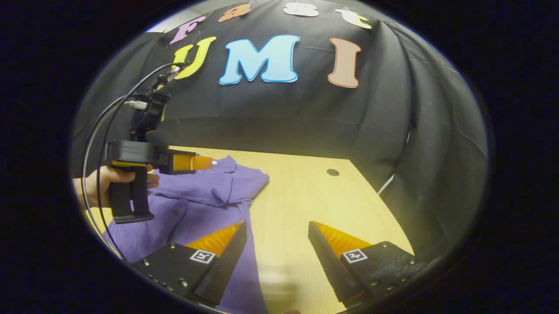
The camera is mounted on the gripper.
(1) Measured from the camera, is the point at (310, 63) farther than the table at (305, 205)?
Solution: Yes.
(2) Measured from the camera, is the point at (247, 248) farther than the black cloth wall at (305, 126)?
Solution: No.
(3) Measured from the camera, is the point at (312, 176) farther than the point at (188, 212)?
Solution: Yes.
(4) Measured from the camera, is the point at (322, 211) farther than the point at (266, 172)?
Solution: No.
(5) I want to know how far the point at (235, 127) is from the camera.
Solution: 0.612 m.
(6) The table at (305, 205) to the black cloth wall at (305, 126), how far?
Solution: 0.389 m.
